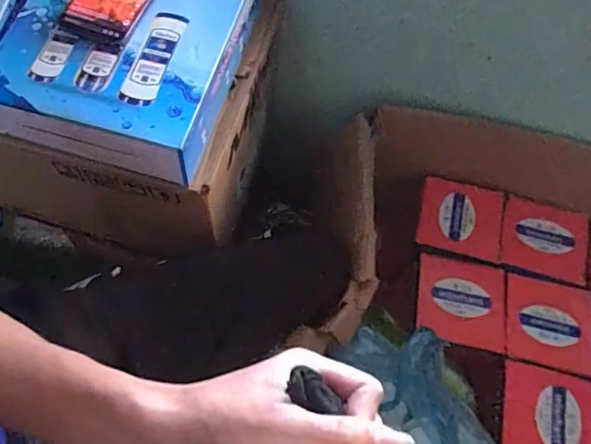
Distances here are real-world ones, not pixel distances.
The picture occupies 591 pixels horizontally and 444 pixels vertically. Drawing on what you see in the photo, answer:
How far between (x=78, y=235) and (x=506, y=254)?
0.645 m

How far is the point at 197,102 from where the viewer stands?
0.456m

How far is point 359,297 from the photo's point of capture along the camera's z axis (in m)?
0.659

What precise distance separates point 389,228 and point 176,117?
2.051 ft

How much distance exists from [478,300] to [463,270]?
4.7 centimetres

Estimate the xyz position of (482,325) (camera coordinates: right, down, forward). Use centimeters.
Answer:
(25.8, 14.1, 78.9)

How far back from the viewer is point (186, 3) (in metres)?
0.499

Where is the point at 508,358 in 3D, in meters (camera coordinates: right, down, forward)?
(0.285, 0.182, 0.778)

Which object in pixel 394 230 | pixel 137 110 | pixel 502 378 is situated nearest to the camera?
pixel 137 110

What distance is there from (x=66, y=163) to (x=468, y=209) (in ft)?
1.988

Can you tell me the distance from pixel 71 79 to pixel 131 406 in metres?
0.323

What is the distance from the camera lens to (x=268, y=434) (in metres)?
0.254

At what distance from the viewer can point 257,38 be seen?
597 millimetres

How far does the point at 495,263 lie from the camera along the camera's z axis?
0.826 m

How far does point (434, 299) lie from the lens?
79.3cm

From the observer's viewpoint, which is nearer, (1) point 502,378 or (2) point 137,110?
(2) point 137,110

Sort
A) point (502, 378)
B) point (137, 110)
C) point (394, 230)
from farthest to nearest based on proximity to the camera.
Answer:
point (394, 230) → point (502, 378) → point (137, 110)

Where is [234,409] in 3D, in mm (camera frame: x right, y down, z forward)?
(-32, 91, 261)

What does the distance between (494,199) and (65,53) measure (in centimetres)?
68.6

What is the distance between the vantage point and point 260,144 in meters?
0.703

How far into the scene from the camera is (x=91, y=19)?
470 mm

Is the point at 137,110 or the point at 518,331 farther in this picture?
the point at 518,331

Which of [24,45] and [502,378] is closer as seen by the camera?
[24,45]
